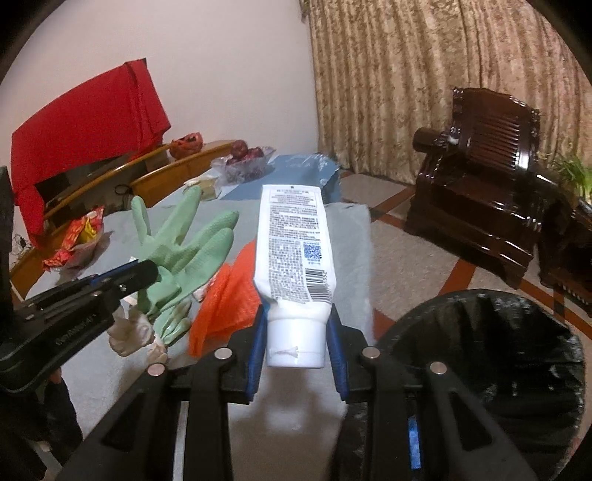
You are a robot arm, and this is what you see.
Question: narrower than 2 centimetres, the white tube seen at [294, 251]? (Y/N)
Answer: N

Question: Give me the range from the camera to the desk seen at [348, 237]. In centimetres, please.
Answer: The desk seen at [348, 237] sits about 40.7 centimetres away.

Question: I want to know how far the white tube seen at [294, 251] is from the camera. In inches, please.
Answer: Somewhere near 5.1 inches.

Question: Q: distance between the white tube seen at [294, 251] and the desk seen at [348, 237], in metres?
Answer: Approximately 0.295 metres.

